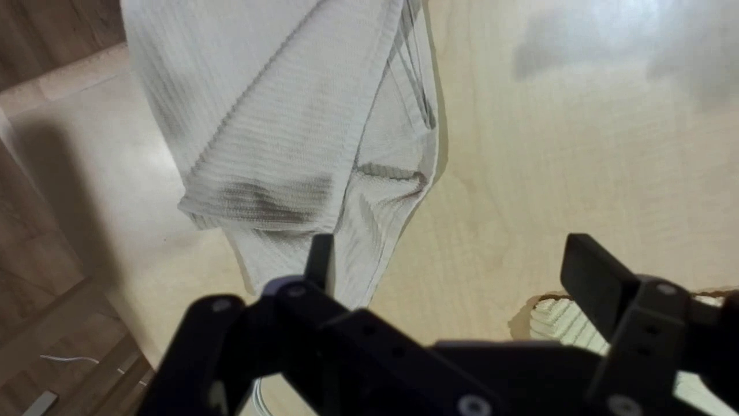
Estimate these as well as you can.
**Question:** Which one is deeper in the image, point (401, 47) or point (0, 272)?
**Answer:** point (0, 272)

**Question:** point (502, 385) vs point (441, 173), which is further away
**Answer:** point (441, 173)

**Question:** Tell me if point (607, 128) is beyond 20 inches from the camera. Return a boolean.
**Answer:** false

**Question:** I need to know: is point (441, 323) over 40 inches from the camera? Return a boolean.
**Answer:** false

**Question:** Along the viewing direction, how far away is point (470, 401), in inches? Roughly is fine.
**Answer:** 3 inches

**Question:** In the actual world, point (401, 47) is how far from point (502, 385), in inches? Roughly is fine.
**Answer:** 11 inches

